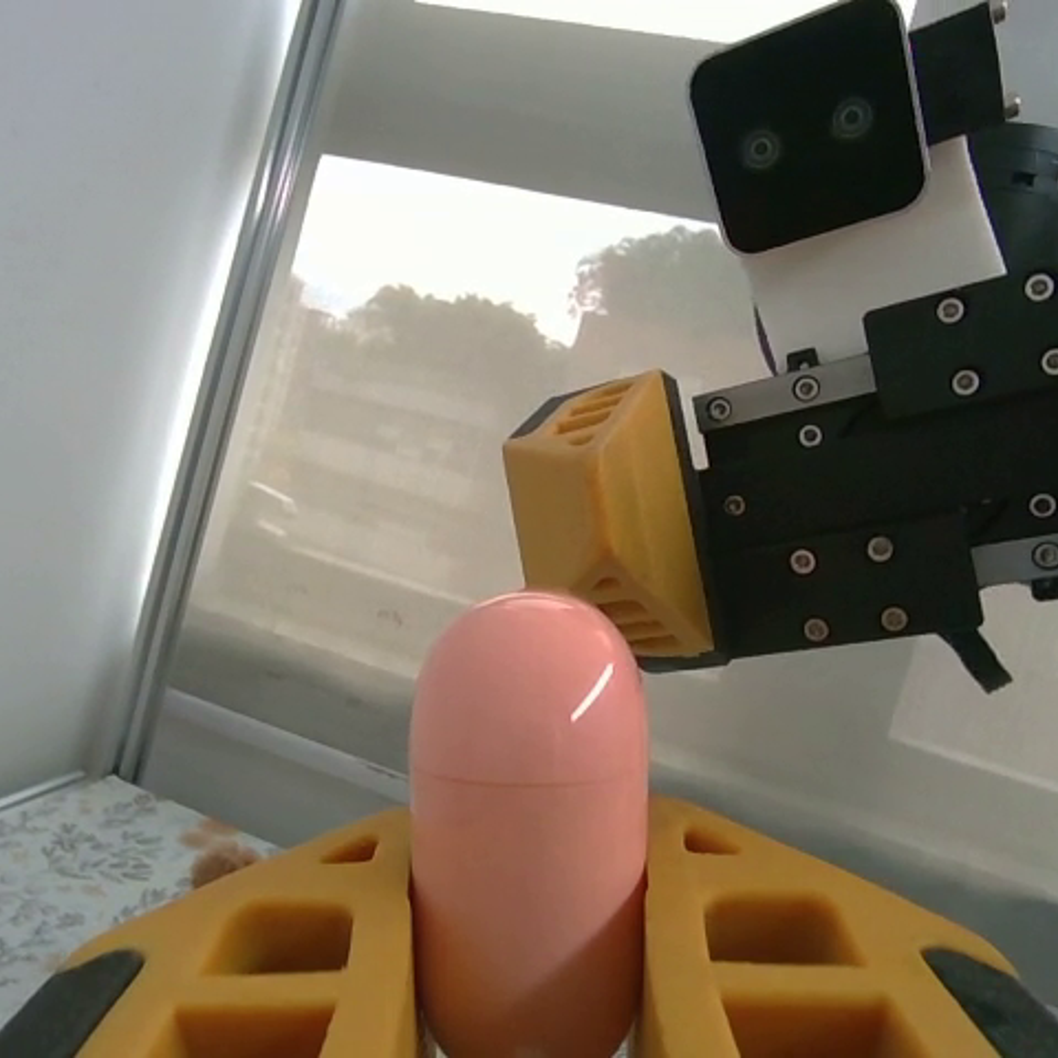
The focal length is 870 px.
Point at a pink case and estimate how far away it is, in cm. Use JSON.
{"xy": [527, 710], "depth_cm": 6.8}
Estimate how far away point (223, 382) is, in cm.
86.1
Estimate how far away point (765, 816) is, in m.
0.806
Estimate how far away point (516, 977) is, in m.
0.067
